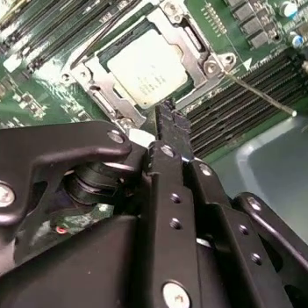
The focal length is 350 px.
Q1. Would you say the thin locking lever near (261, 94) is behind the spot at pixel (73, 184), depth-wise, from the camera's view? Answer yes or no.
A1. Yes.

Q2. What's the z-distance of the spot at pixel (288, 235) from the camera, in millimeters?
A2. Around 112 mm.

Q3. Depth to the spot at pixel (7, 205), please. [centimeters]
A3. Around 6.7 cm.

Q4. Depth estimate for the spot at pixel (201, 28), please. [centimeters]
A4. Around 21.8 cm.

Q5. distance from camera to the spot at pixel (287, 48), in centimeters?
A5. Around 22.6 cm.

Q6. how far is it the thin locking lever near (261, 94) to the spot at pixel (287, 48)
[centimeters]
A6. Around 3.3 cm.

